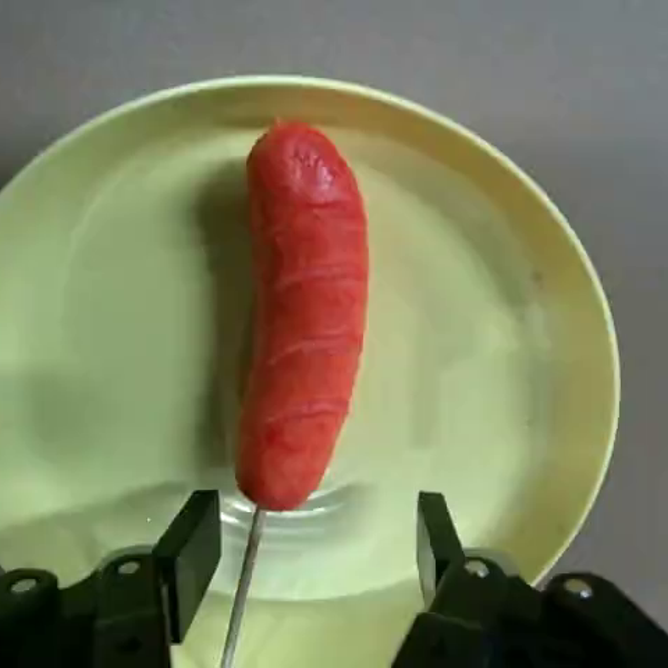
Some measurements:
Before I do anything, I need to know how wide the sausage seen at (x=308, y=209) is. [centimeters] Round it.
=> 3cm.
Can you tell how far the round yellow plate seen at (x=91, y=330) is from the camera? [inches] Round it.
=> 6in.
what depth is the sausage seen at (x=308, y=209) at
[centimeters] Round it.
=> 12cm.
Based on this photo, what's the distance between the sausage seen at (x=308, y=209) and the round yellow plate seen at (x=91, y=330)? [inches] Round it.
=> 3in.
